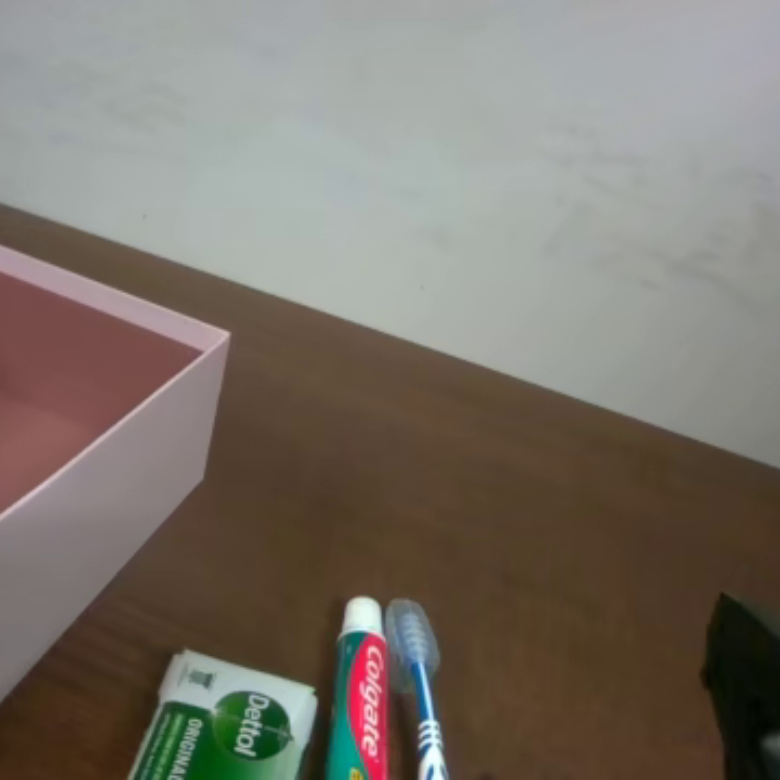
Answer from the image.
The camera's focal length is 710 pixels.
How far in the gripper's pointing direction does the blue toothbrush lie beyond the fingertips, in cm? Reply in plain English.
Roughly 15.3 cm ahead of the tips.
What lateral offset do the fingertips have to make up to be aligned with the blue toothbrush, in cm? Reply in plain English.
For the blue toothbrush: 4.0 cm right.
